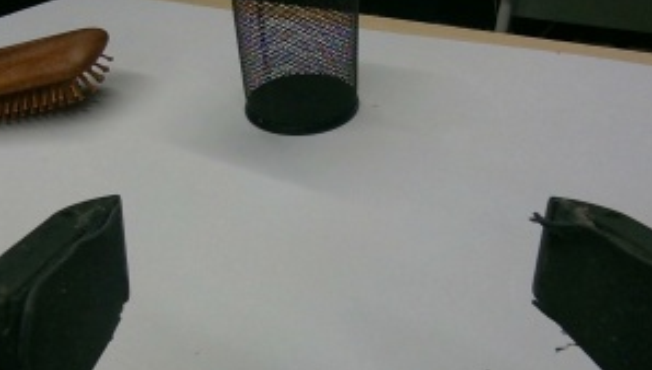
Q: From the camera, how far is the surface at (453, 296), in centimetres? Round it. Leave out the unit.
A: 21
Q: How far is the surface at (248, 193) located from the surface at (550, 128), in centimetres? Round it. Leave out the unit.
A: 20
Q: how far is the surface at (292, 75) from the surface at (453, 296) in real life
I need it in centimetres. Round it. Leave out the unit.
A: 16
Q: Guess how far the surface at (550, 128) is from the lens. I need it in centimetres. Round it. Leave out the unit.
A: 32
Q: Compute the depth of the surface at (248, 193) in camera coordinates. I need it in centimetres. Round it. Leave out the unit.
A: 27
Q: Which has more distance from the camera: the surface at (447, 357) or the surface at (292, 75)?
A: surface at (292, 75)
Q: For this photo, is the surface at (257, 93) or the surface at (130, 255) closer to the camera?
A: surface at (130, 255)
